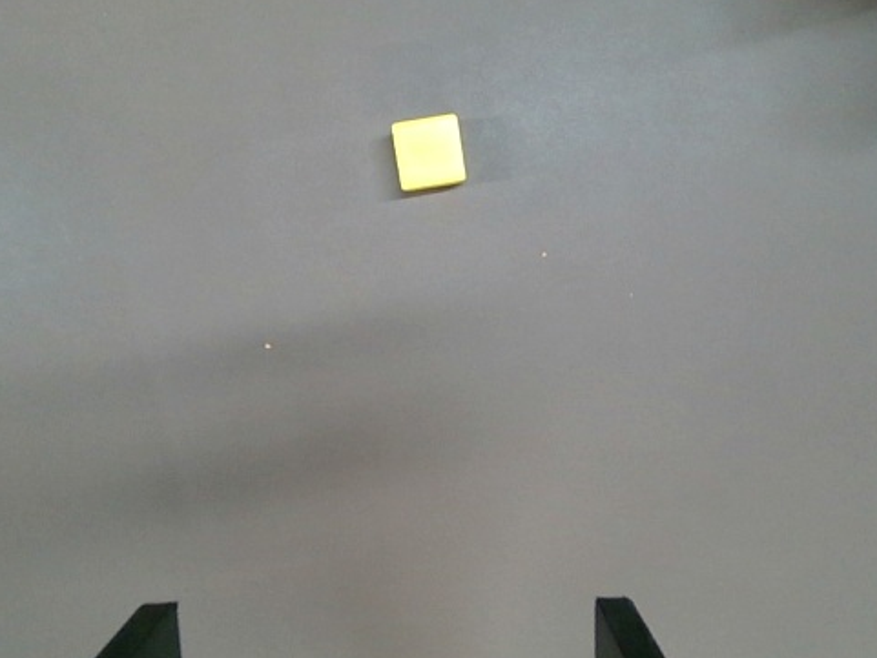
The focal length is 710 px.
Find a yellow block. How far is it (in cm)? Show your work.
Location: (427, 144)
Edge pixels: (424, 119), (434, 186)
Size in pixels = sqrt((434 - 424)^2 + (186 - 119)^2) = 68 px
Physical size ≈ 4.9 cm
Depth = focal length * physical size / size in pixels = 710 * 4.9 / 68 = 51.2 cm
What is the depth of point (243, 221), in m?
0.58
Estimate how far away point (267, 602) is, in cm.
65.6
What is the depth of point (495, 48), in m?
0.56
